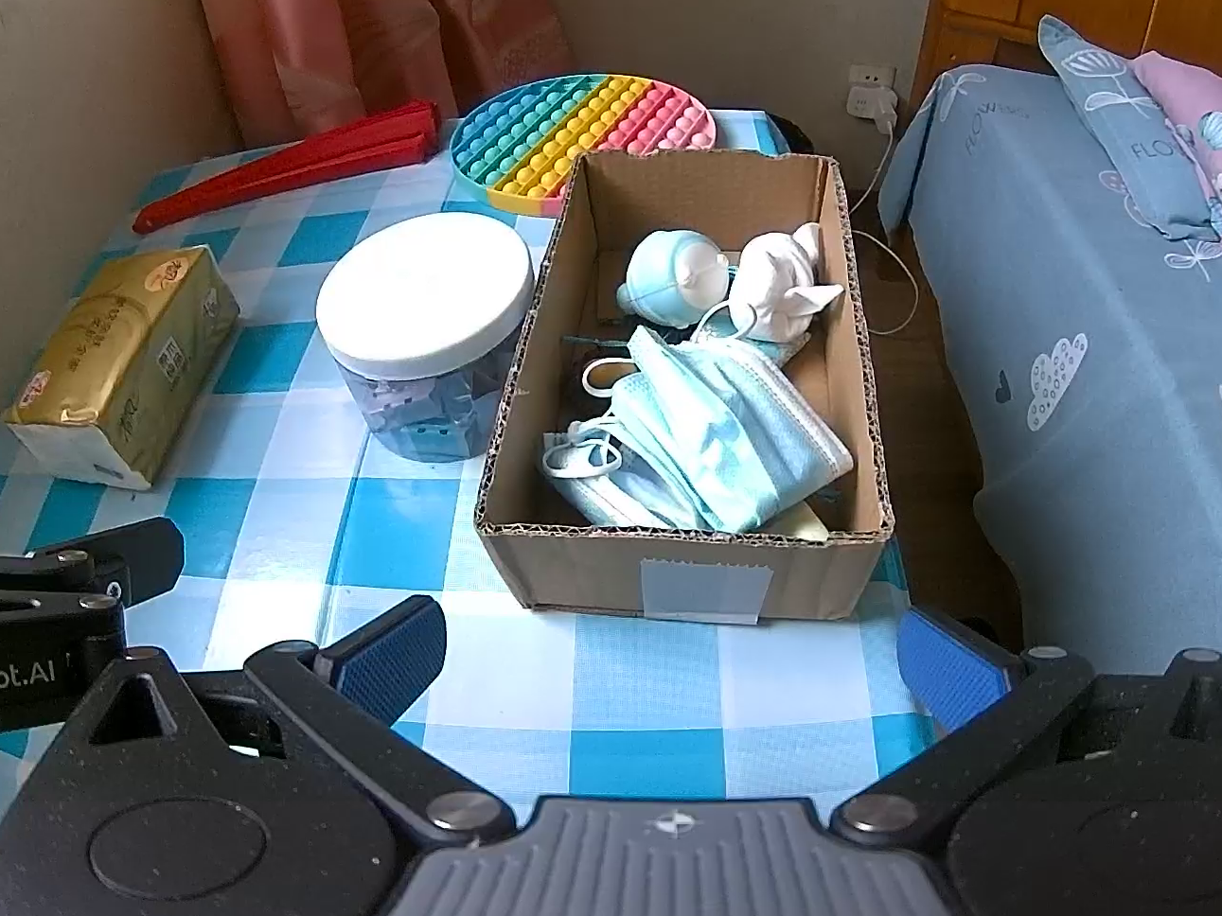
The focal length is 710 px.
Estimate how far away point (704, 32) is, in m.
1.060
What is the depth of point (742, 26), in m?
1.049
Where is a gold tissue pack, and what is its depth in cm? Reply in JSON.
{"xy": [122, 363], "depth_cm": 27.5}
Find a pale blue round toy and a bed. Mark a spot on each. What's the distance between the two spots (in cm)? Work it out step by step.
Pale blue round toy: at (671, 272), depth ≈ 31.2 cm
Bed: at (1171, 382), depth ≈ 50.9 cm
Difference in the image plane ≈ 44.0 cm
Depth difference = 50.9 - 31.2 = 19.7 cm
Total distance = √(difference in the image plane² + depth difference²) = √(44.0² + 19.7²) = 48.2 cm
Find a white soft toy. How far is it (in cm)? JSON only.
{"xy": [782, 283], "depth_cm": 30.8}
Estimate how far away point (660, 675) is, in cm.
25.8
